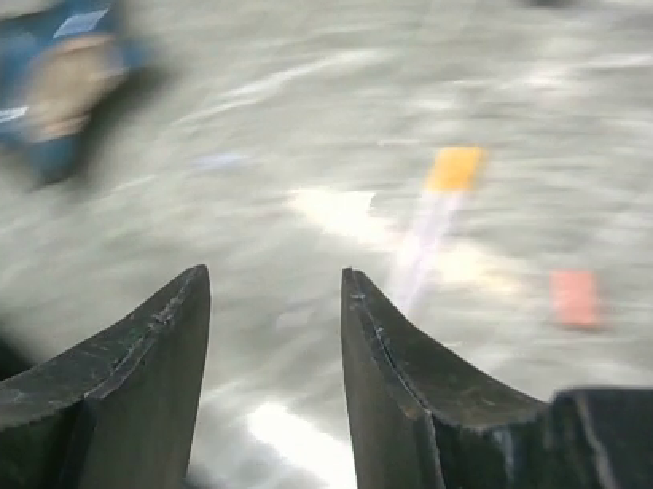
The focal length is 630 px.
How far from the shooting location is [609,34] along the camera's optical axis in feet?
1.279

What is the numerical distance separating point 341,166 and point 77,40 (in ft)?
1.004

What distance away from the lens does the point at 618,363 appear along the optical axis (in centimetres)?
34.0

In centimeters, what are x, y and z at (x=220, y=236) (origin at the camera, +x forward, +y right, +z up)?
(45.6, -7.8, 0.6)

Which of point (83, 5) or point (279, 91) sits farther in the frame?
point (83, 5)

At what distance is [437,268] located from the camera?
1.277 ft

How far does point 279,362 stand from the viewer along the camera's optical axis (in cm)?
41.2

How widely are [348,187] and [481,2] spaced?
158 millimetres

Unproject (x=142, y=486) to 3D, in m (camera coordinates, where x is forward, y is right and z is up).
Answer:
(0.087, -0.026, -0.034)

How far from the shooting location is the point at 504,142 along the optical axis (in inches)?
15.59

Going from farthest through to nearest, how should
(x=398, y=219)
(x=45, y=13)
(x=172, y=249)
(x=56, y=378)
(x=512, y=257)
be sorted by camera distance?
(x=45, y=13) → (x=172, y=249) → (x=398, y=219) → (x=512, y=257) → (x=56, y=378)

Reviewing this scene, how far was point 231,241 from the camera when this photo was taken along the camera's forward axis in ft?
1.482

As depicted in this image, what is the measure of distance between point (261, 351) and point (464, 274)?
0.141m

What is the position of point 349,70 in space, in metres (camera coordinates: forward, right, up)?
(0.454, 0.017, 0.127)

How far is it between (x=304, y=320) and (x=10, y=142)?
32.1cm

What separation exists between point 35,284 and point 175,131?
0.574 feet

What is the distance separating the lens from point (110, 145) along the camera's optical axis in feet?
1.722

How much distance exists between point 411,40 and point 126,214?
0.848 feet

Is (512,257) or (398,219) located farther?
(398,219)

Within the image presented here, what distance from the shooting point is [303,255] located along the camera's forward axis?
42.7 centimetres

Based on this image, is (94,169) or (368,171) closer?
(368,171)

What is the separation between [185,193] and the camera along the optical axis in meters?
0.480

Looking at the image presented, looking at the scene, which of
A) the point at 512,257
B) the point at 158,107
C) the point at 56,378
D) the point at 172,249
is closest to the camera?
the point at 56,378
